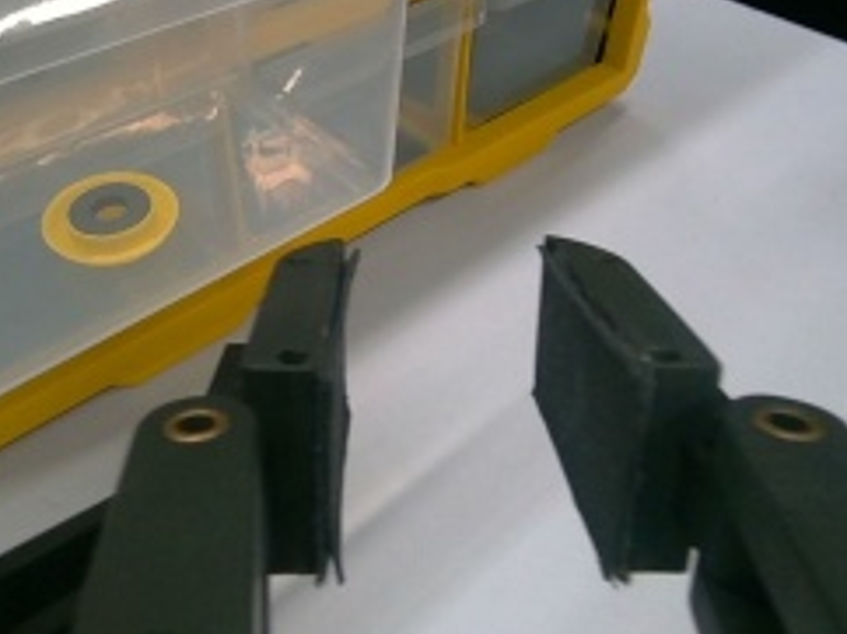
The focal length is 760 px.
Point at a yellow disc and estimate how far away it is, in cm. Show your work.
Position in the image: (110, 222)
Opposite edges: (43, 218), (176, 218)
Apparent size = 176 - 43 = 133 px
Actual size ≈ 2.5 cm
Depth = focal length · actual size / apparent size = 760 · 2.5 / 133 = 14.3 cm
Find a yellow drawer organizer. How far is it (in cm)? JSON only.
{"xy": [138, 5], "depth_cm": 10.9}
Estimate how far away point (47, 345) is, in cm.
14.5
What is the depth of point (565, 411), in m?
0.099
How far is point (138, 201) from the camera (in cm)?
14.2
